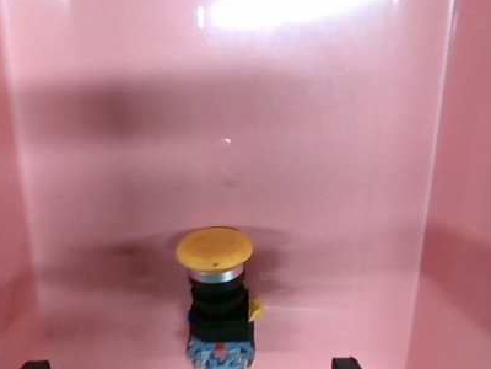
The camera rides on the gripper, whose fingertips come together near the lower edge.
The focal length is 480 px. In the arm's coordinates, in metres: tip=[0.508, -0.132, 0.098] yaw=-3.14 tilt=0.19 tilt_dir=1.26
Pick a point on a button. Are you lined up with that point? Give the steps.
Button: pixel (215, 297)
Where the gripper would land: (208, 275)
Error right in the picture ~ 0.003 m
Error up in the picture ~ -0.013 m
Picture right, in the arm's axes = (cos(yaw), sin(yaw)) = (cos(-3.14), sin(-3.14)) = (-1.000, -0.002)
Picture up, in the arm's axes = (-sin(yaw), cos(yaw)) = (0.002, -1.000)
Move = error right * picture right + error up * picture up = 0.003 * (-1.000, -0.002) + (-0.013) * (0.002, -1.000) = (-0.003, 0.013) m
Target = tip + move = (0.508, -0.132) + (-0.003, 0.013) = (0.505, -0.119) m
Distance to move = sqrt((-0.003)**2 + 0.013**2) = 0.013 m
Lined up (within 0.02 m)? 0.013 < 0.02, so yes
